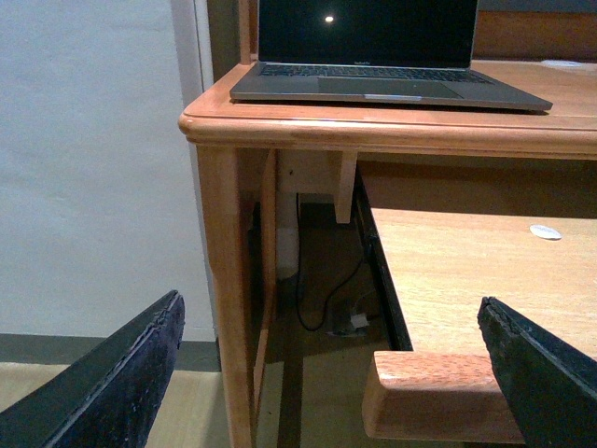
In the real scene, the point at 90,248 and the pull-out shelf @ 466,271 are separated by 71cm, point to point.
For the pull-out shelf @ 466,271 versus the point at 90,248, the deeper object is the point at 90,248.
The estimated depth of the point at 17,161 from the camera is 64cm.
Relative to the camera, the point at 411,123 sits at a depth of 32cm.
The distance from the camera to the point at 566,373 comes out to 7cm.
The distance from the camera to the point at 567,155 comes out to 32cm.
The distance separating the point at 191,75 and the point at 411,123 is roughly 40cm.
